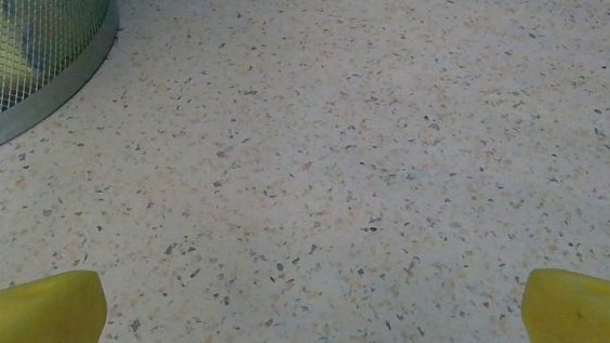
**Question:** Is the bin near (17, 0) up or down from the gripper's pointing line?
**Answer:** up

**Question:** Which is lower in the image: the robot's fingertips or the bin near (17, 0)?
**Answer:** the robot's fingertips

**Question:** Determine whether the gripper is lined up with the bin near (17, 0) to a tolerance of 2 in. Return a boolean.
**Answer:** false

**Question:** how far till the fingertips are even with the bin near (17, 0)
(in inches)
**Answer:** 4.8 in

